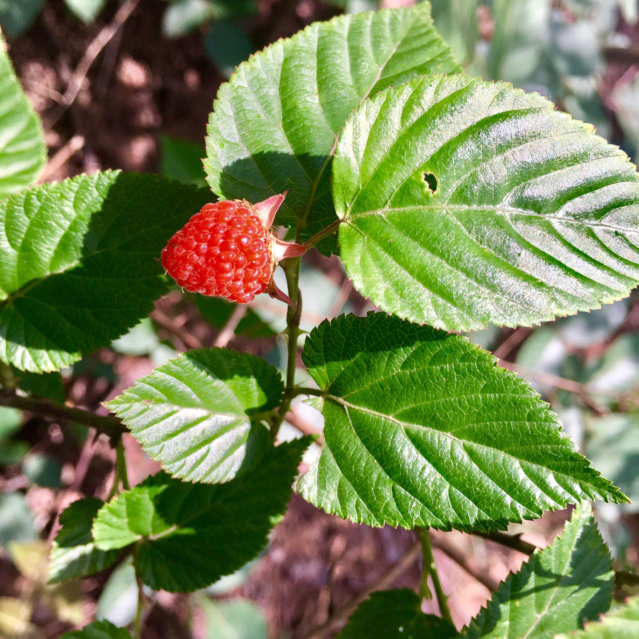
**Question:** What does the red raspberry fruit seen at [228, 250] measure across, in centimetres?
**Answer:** 1.5

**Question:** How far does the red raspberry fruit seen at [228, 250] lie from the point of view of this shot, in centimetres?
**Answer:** 11.3

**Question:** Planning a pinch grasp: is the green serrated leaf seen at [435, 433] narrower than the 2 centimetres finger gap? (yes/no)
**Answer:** no

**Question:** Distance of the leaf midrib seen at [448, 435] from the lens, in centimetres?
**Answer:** 12.3

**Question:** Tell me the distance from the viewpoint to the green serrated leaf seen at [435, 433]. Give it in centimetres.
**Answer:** 12.4

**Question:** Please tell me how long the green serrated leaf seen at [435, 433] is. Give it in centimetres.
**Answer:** 5.4

